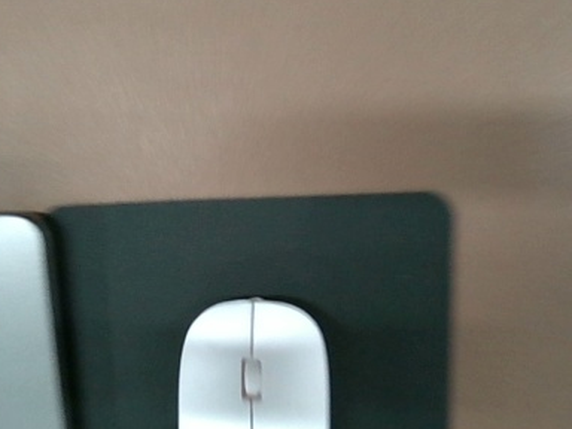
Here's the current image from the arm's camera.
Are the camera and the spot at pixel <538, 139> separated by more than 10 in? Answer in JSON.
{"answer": false}
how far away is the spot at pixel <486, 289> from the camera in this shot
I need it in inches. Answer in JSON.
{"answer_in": 8.5}
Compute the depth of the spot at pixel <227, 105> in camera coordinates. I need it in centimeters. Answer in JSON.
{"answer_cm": 20.9}
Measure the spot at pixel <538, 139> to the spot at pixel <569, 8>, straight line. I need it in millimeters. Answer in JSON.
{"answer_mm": 45}
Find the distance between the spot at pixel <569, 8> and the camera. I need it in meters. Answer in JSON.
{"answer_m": 0.199}
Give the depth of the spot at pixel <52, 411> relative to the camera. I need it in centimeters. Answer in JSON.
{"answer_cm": 22.1}
